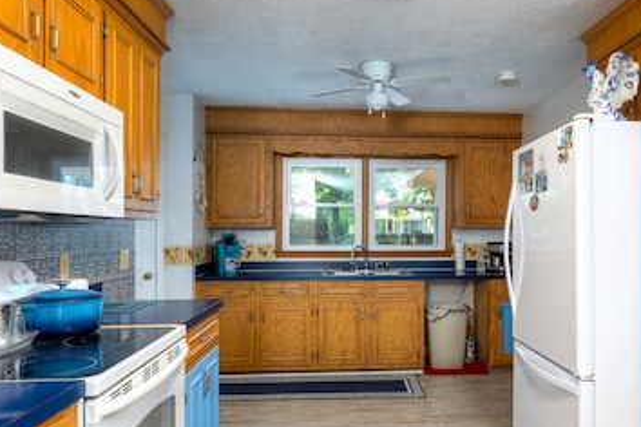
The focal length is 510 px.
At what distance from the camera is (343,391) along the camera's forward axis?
3957 millimetres

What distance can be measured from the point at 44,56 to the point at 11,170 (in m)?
0.53

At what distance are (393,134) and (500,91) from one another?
1.12 metres

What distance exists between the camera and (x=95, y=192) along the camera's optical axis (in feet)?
6.41

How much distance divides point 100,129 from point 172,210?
247 centimetres

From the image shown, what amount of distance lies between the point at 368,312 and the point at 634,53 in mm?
2867

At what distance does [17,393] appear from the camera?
1.23 meters

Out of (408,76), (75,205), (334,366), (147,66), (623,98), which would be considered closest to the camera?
(75,205)

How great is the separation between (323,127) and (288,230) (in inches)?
41.7

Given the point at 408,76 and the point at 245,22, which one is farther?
the point at 408,76

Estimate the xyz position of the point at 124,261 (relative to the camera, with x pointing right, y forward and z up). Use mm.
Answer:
(-1111, 3168, -289)

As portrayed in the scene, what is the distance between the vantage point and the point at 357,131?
4804mm

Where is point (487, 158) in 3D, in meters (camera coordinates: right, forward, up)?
(1.63, 4.80, 0.53)

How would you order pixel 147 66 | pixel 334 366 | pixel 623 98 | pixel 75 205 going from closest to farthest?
pixel 75 205
pixel 623 98
pixel 147 66
pixel 334 366

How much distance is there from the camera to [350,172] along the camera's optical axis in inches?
201

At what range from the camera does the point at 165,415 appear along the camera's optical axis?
1.89 metres

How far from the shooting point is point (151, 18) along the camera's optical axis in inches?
107

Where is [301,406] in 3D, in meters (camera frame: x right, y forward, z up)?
(-0.12, 3.67, -1.39)

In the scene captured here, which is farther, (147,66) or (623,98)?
(147,66)

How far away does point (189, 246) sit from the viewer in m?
4.39

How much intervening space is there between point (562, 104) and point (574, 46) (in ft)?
2.94

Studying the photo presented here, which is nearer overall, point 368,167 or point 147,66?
point 147,66

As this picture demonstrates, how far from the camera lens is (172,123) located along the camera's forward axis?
14.8ft
